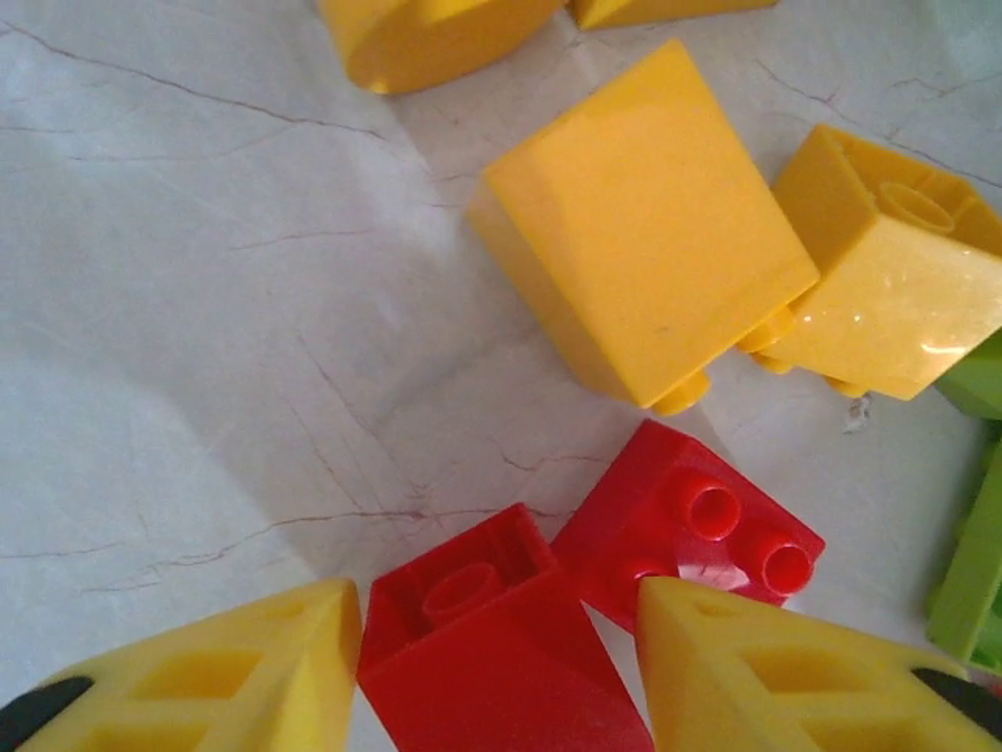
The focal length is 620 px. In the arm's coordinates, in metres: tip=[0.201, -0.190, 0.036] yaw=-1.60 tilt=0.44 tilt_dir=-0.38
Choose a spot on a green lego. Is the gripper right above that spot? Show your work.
Green lego: at (973, 384)
Spot straight below the gripper: (497, 610)
Gap right in the picture ≈ 0.089 m
Gap up in the picture ≈ 0.033 m
Picture right, in the arm's axes = (cos(yaw), sin(yaw)) = (cos(-1.60), sin(-1.60)) = (-0.029, -1.000)
Picture up, in the arm's axes = (-sin(yaw), cos(yaw)) = (1.000, -0.029)
Move = gap right · picture right + gap up · picture up = 0.089 · (-0.029, -1.000) + 0.033 · (1.000, -0.029) = (0.030, -0.090) m
Goal = tip + move = (0.201, -0.190) + (0.030, -0.090) = (0.231, -0.280) m
Distance to move = √(0.030² + (-0.090)²) = 0.095 m
Lined up (within 0.02 m)? 0.095 ≥ 0.02, so no
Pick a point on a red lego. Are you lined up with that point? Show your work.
Red lego: at (486, 658)
Spot straight below the gripper: (497, 610)
Gap right in the picture ≈ -0.004 m
Gap up in the picture ≈ -0.001 m
Picture right, in the arm's axes = (cos(yaw), sin(yaw)) = (cos(-1.60), sin(-1.60)) = (-0.029, -1.000)
Picture up, in the arm's axes = (-sin(yaw), cos(yaw)) = (1.000, -0.029)
Move = gap right · picture right + gap up · picture up = -0.004 · (-0.029, -1.000) + (-0.001) · (1.000, -0.029) = (-0.001, 0.004) m
Goal = tip + move = (0.201, -0.190) + (-0.001, 0.004) = (0.200, -0.186) m
Distance to move = √((-0.001)² + 0.004²) = 0.004 m
Lined up (within 0.02 m)? 0.004 < 0.02, so yes
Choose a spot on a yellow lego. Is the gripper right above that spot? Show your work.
Yellow lego: at (631, 220)
Spot straight below the gripper: (497, 610)
Gap right in the picture ≈ 0.015 m
Gap up in the picture ≈ 0.055 m
Picture right, in the arm's axes = (cos(yaw), sin(yaw)) = (cos(-1.60), sin(-1.60)) = (-0.029, -1.000)
Picture up, in the arm's axes = (-sin(yaw), cos(yaw)) = (1.000, -0.029)
Move = gap right · picture right + gap up · picture up = 0.015 · (-0.029, -1.000) + 0.055 · (1.000, -0.029) = (0.055, -0.017) m
Goal = tip + move = (0.201, -0.190) + (0.055, -0.017) = (0.256, -0.207) m
Distance to move = √(0.055² + (-0.017)²) = 0.058 m
Lined up (within 0.02 m)? 0.058 ≥ 0.02, so no
